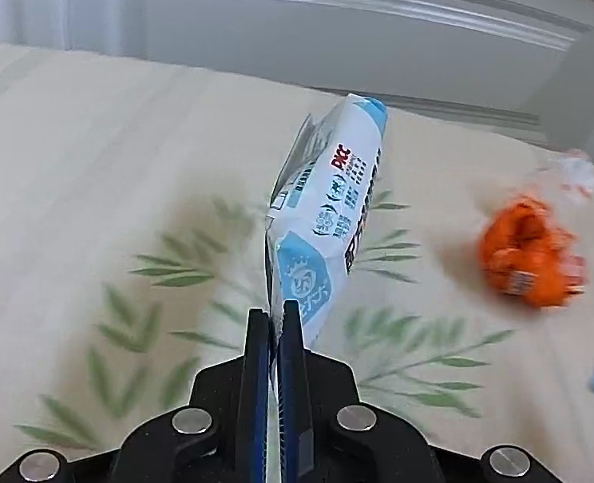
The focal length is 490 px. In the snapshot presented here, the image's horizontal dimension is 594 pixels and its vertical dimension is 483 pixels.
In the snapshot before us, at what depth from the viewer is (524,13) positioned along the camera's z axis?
553 mm

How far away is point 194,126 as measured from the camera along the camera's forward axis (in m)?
0.301

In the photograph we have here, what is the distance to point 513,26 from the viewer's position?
22.28 inches

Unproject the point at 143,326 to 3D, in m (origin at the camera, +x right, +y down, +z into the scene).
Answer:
(-0.060, 0.034, 0.186)

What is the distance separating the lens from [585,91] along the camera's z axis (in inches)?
25.75

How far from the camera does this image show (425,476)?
6.6 cm

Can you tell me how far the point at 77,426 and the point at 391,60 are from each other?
55.8 cm

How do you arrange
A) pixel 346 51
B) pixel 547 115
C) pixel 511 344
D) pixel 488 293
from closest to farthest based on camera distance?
pixel 511 344 → pixel 488 293 → pixel 346 51 → pixel 547 115

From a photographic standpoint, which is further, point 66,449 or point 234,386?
point 66,449

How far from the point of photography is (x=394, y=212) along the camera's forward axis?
0.877 feet

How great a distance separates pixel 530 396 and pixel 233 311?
0.134 meters

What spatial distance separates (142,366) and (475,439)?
130mm

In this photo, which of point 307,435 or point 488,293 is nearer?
point 307,435

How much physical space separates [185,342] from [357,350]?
6.9 cm

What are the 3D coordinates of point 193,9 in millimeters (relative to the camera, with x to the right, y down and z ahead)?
(-117, -263, 506)

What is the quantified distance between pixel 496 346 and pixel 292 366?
0.145 m

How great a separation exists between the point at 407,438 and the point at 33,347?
5.95 inches

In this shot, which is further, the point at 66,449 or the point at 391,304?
the point at 391,304

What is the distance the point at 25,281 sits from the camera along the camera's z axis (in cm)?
18.9

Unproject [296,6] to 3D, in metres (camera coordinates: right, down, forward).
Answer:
(0.002, -0.269, 0.518)

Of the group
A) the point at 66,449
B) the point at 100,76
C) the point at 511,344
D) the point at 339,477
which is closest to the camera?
the point at 339,477

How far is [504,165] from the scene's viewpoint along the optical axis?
0.330 meters

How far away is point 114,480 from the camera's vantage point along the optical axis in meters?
0.063
